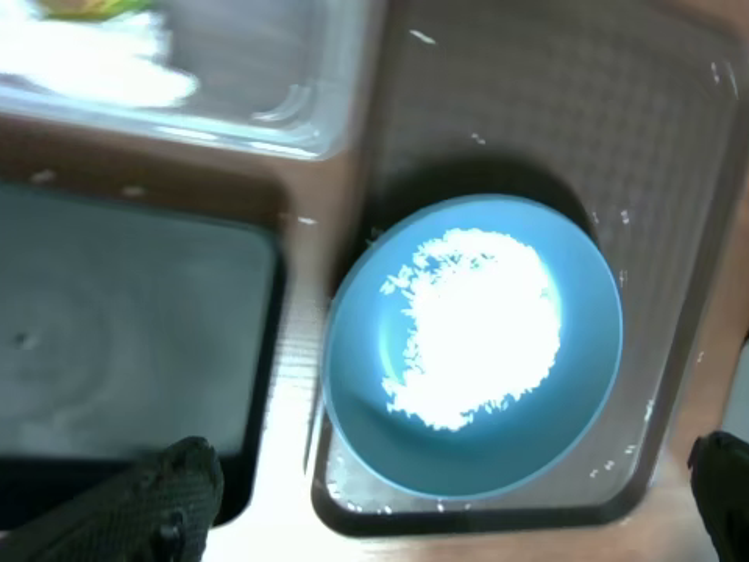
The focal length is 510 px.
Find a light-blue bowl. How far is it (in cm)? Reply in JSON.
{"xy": [476, 461], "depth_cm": 37.4}
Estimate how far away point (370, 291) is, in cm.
32.8
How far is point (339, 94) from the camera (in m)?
0.306
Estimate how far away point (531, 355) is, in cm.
38.6
